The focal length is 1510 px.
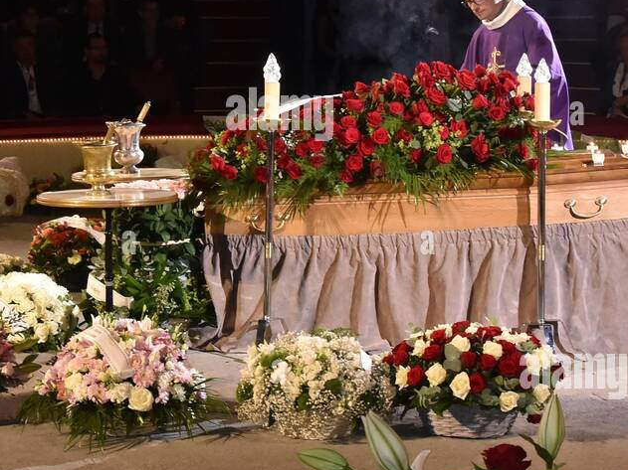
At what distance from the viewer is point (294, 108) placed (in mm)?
7170

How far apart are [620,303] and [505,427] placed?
166cm

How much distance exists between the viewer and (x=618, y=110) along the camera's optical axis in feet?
43.2

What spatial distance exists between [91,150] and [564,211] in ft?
7.32

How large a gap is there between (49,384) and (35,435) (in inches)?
7.8

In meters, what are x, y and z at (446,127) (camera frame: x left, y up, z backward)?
(-0.60, 0.49, -6.92)

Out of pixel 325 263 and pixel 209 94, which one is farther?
pixel 209 94

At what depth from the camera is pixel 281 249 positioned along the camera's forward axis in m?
6.97

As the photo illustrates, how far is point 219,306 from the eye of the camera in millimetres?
7165

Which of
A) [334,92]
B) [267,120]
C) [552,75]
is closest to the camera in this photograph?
[267,120]

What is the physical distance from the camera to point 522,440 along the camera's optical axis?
227 inches

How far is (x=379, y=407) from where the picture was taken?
5713mm

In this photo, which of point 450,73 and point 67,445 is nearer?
point 67,445

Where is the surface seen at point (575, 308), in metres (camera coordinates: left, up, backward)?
(-1.21, -0.34, -7.07)

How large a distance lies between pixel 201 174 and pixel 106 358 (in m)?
1.82

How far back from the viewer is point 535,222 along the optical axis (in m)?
7.07

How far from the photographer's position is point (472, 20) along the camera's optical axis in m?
13.9

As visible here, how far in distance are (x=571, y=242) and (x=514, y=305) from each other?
0.40m

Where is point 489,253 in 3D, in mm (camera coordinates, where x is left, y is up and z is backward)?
(-809, -86, -7029)

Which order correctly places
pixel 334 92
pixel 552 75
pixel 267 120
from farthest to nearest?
pixel 334 92 → pixel 552 75 → pixel 267 120

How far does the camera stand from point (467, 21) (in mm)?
13893

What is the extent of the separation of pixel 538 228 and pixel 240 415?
1593 mm

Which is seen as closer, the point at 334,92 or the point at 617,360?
the point at 617,360
